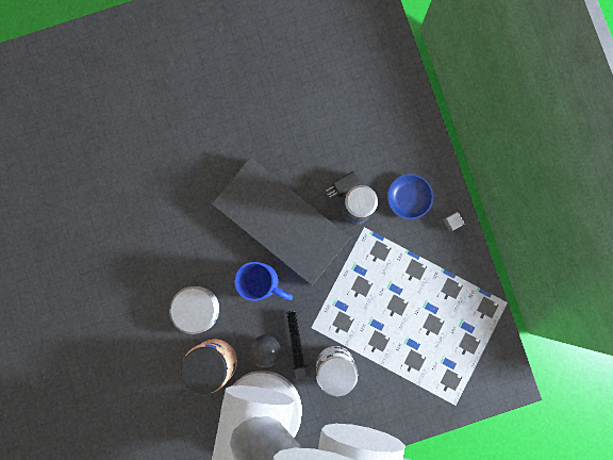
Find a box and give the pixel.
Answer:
(281, 220)

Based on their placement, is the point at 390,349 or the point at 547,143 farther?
the point at 547,143

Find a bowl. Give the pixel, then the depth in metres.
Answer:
[410, 196], 1.028 metres

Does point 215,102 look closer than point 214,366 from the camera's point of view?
No

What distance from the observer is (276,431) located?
0.742 meters

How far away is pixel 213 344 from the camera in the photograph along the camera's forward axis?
0.942 meters

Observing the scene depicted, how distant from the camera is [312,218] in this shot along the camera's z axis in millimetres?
996

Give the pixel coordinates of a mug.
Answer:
(259,282)

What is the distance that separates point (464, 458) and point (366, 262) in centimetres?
89.5

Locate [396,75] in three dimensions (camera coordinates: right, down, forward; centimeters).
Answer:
(17.1, -29.4, 105.3)

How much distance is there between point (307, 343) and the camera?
1.014 meters

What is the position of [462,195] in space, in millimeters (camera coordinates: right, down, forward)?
(291, -65, 1030)

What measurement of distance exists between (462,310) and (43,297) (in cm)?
77.6

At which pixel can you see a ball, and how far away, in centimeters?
(264, 350), 95.9 centimeters

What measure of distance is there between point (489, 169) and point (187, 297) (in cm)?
92.6

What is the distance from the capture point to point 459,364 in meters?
1.003

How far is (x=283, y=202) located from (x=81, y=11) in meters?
1.171

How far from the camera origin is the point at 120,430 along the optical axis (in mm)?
1008

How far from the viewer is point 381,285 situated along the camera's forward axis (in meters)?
1.019

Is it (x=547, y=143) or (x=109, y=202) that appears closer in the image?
(x=109, y=202)

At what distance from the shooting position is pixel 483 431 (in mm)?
1594
